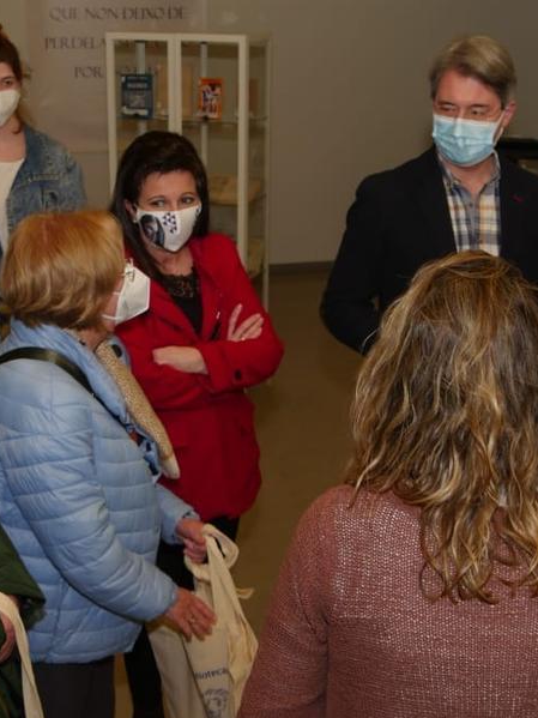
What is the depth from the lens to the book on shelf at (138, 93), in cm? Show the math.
Opposite edges: (136, 72), (136, 119)
Actual size across the view: about 24.0 cm
Size in the image = 119 - 72 = 47 px
Focal length: about 1190 px
Distance = focal length * actual size / size in the image = 1190 * 24.0 / 47 = 607.7 cm
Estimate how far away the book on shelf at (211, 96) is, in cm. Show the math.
Opposite edges: (210, 77), (209, 120)
Actual size across the view: about 22.1 cm
Size in the image = sqrt((210 - 209)^2 + (120 - 77)^2) = 43 px
Distance = focal length * actual size / size in the image = 1190 * 22.1 / 43 = 611.6 cm
